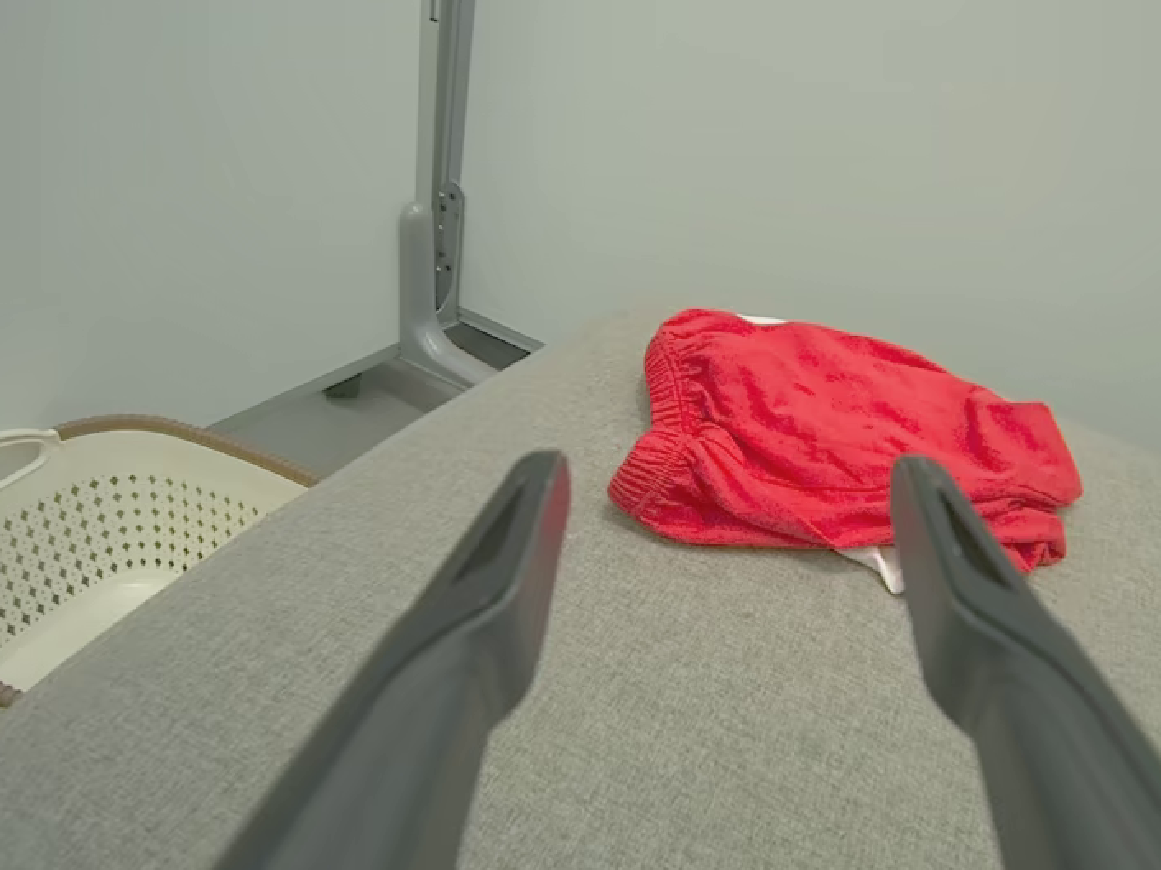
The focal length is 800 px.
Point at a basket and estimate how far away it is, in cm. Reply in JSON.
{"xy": [50, 530], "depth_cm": 63.9}
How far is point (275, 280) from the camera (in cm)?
76.9
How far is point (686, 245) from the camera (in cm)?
90.3
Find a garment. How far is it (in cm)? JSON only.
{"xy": [837, 438], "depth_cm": 35.0}
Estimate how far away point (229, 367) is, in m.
0.767
